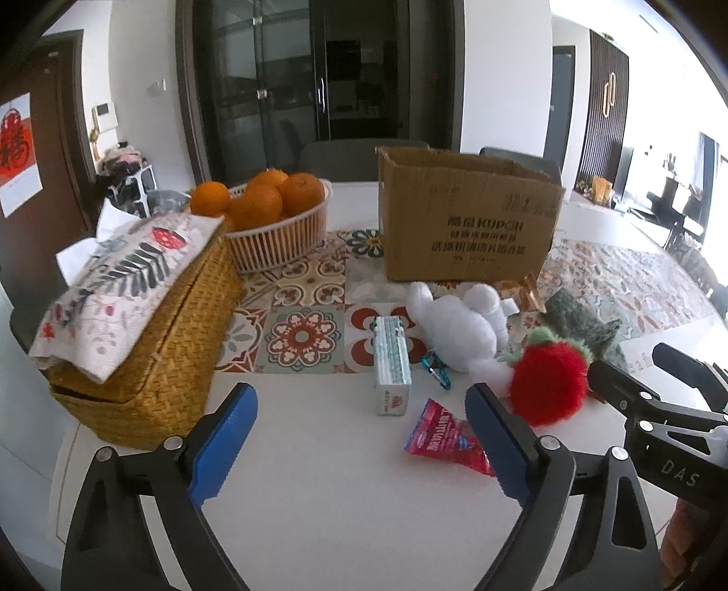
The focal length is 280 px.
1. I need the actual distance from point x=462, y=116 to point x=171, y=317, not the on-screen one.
1.615 m
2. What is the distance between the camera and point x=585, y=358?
0.195 m
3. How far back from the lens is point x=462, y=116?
1.185 m
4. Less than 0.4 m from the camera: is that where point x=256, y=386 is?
Yep
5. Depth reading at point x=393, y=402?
0.214 m
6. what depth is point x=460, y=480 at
0.182 m
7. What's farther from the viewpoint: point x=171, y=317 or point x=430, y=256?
Point x=430, y=256
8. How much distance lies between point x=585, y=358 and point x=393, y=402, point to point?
0.185 m
